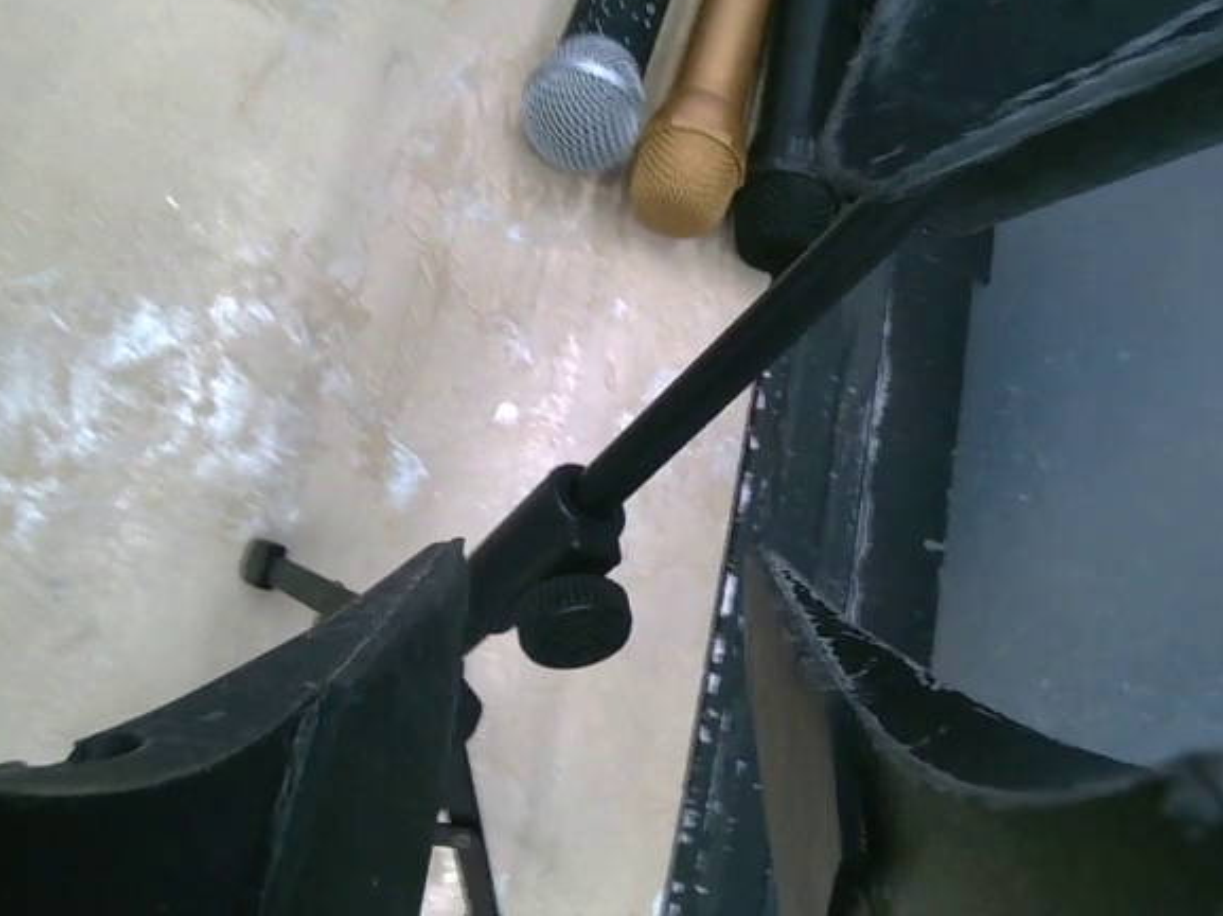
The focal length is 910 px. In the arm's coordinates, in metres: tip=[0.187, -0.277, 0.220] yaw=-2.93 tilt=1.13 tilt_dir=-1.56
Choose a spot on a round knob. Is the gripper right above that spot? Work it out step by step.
Round knob: at (573, 613)
Where the gripper would land: (558, 574)
Error right in the image ≈ 0.002 m
Error up in the image ≈ -0.008 m
Image right, in the arm's axes = (cos(yaw), sin(yaw)) = (cos(-2.93), sin(-2.93)) = (-0.978, -0.210)
Image up, in the arm's axes = (-sin(yaw), cos(yaw)) = (0.210, -0.978)
Move = error right × image right + error up × image up = 0.002 × (-0.978, -0.210) + (-0.008) × (0.210, -0.978) = (-0.004, 0.007) m
Target = tip + move = (0.187, -0.277) + (-0.004, 0.007) = (0.183, -0.270) m
Length of the move = √((-0.004)² + 0.007²) = 0.008 m
Lined up (within 0.02 m)? 0.008 < 0.02, so yes
